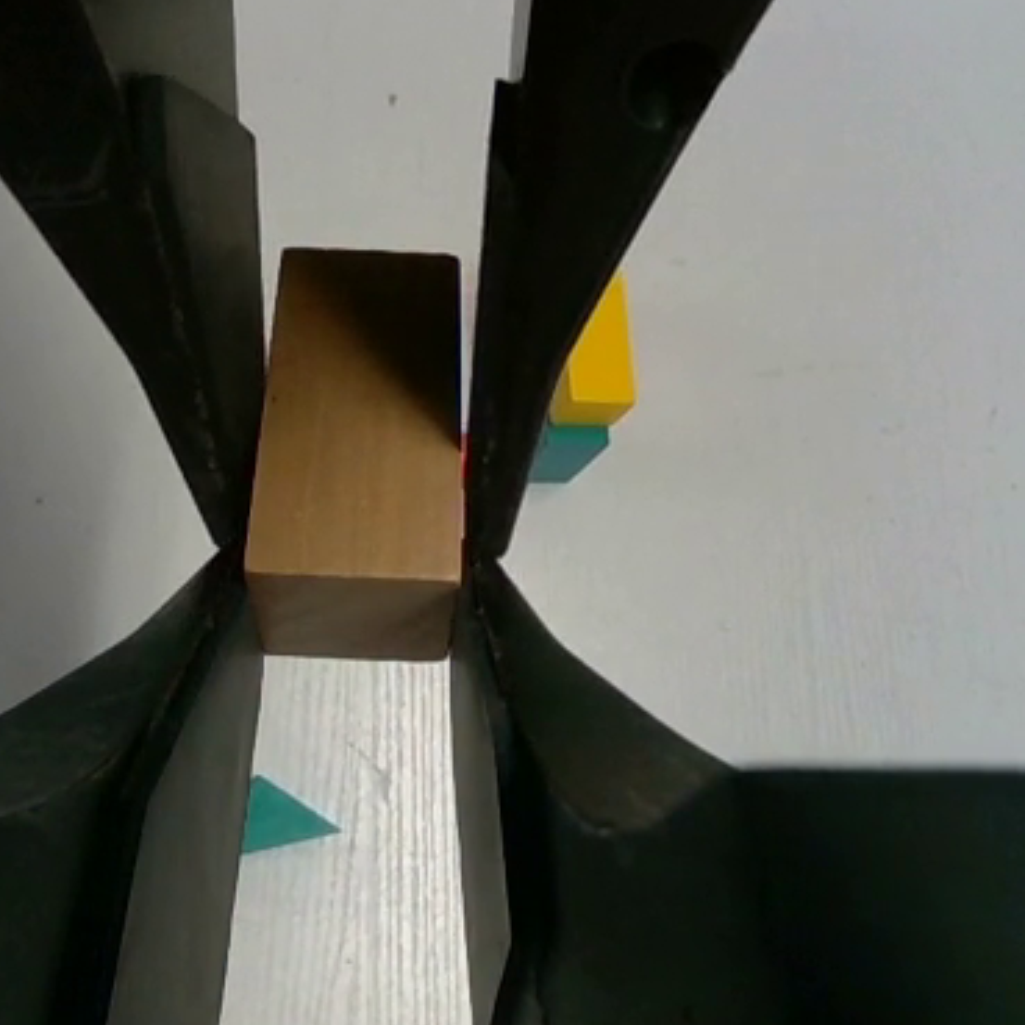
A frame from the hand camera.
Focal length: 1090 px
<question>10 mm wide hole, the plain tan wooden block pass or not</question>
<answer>nope</answer>
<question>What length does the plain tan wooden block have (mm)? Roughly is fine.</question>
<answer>53 mm</answer>
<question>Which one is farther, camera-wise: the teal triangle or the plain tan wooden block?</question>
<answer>the teal triangle</answer>
